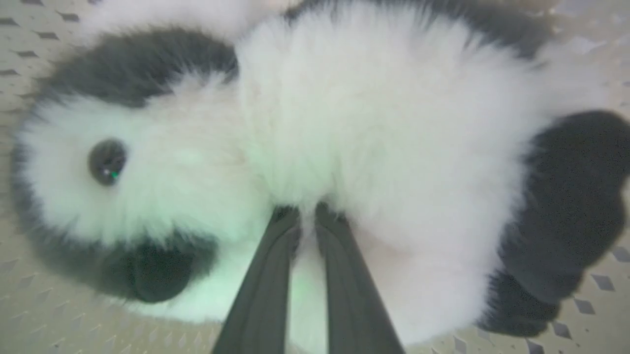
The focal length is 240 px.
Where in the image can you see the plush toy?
(383,123)

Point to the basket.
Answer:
[29, 319]

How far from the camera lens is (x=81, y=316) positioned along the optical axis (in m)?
0.14

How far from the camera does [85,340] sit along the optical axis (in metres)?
0.13
